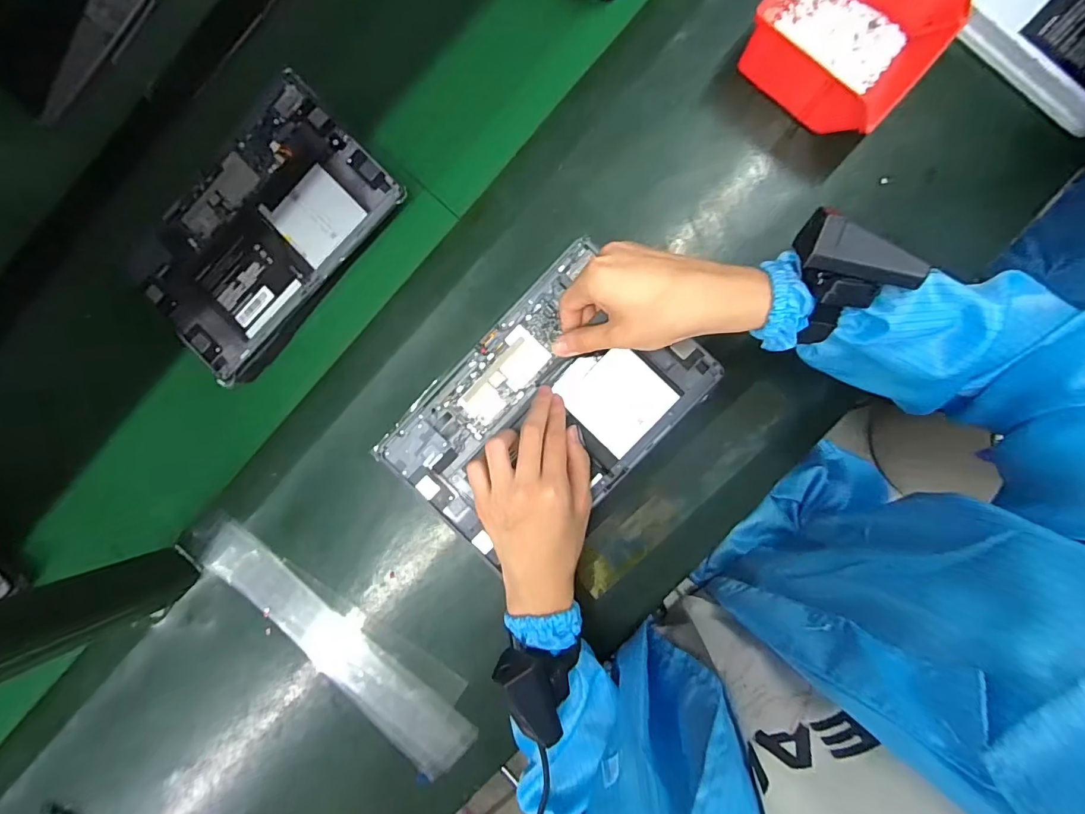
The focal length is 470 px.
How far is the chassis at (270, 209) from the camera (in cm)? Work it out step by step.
Edges: (348, 133), (178, 339)
Actual span ~ 26.2 cm
Span in the image = sqrt((348 - 178)**2 + (339 - 133)**2) = 267 px
Distance from the camera = focal length * actual span / span in the image = 470 * 26.2 / 267 = 46.1 cm
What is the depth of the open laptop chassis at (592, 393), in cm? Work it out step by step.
Edges: (480, 553), (695, 342)
Actual span ~ 25.5 cm
Span in the image = sqrt((695 - 480)**2 + (553 - 342)**2) = 301 px
Distance from the camera = focal length * actual span / span in the image = 470 * 25.5 / 301 = 39.8 cm
